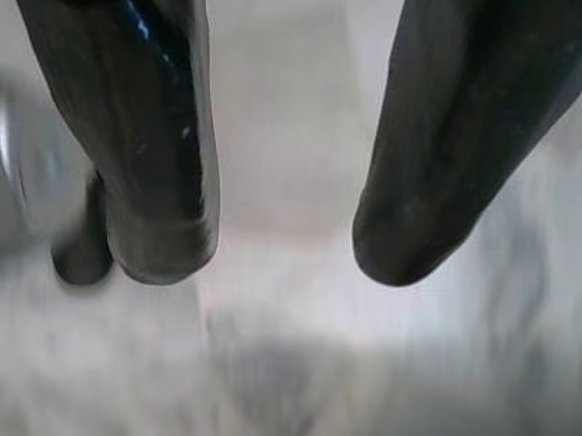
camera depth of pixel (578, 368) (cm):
71.6
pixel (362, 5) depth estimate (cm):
65.9
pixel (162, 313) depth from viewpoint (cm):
61.7
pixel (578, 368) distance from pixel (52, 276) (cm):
64.0
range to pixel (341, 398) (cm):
65.4
